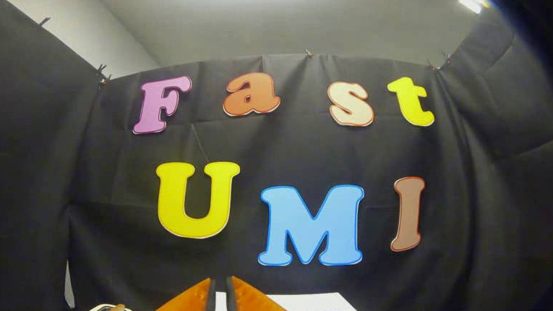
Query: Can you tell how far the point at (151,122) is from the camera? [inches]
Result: 34.8 inches
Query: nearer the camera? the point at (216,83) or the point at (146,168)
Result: the point at (146,168)
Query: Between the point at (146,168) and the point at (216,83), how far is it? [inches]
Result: 20.2 inches
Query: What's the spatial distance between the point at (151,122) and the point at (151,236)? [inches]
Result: 21.0 inches
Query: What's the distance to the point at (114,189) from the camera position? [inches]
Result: 29.8 inches
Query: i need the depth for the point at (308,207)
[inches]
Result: 29.2 inches
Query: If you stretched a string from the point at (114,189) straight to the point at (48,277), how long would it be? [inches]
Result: 21.7 inches
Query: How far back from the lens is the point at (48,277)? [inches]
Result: 18.7 inches
